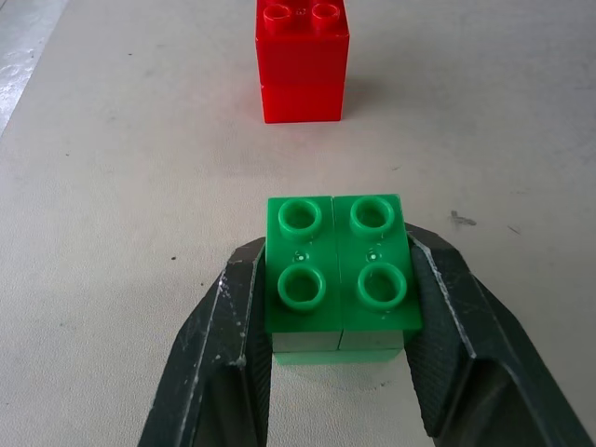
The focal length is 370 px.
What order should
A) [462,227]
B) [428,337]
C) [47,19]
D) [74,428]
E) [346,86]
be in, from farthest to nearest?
1. [47,19]
2. [346,86]
3. [462,227]
4. [74,428]
5. [428,337]

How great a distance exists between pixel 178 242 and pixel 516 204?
0.12 m

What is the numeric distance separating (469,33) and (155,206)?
0.17 meters

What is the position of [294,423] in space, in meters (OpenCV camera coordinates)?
(-0.001, 0.050, 0.091)

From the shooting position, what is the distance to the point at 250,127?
0.493 feet

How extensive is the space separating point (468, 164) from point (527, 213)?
2.7 cm

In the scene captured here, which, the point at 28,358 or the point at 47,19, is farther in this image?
the point at 47,19

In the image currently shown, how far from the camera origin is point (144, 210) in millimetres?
132

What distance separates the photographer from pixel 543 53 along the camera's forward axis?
16.9 centimetres

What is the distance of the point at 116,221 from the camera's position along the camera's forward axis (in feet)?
0.43

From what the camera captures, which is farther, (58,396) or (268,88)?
(268,88)

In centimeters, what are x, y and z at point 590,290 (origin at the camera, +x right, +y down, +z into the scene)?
(8.9, 2.0, 11.0)

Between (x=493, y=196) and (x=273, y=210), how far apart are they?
0.09m

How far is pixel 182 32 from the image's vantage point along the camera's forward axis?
0.19m

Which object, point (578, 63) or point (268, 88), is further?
point (578, 63)

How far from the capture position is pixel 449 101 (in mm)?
154

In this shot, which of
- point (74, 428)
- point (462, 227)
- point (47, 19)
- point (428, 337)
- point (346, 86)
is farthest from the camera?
point (47, 19)

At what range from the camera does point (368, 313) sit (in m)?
0.07

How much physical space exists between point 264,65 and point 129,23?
116mm

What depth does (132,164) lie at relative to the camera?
14.3 cm

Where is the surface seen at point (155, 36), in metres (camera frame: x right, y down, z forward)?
(-0.073, -0.096, 0.186)

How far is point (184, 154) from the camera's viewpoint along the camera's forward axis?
144mm
